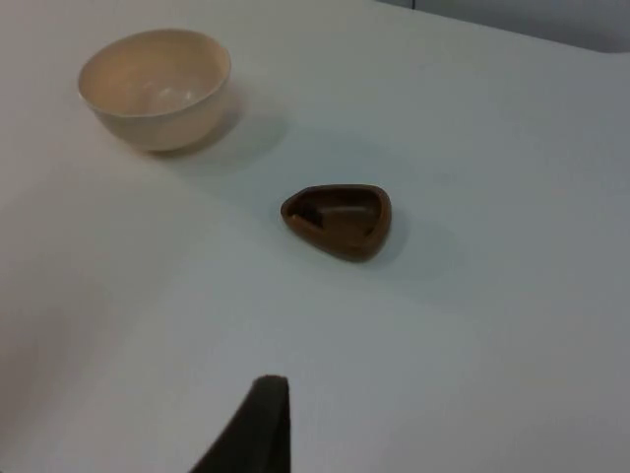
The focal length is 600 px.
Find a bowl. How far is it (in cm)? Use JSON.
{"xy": [156, 89], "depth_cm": 64.3}
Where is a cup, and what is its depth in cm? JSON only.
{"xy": [337, 220], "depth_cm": 52.4}
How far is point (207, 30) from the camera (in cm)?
75.5
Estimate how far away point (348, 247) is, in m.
0.49
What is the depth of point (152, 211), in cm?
54.9
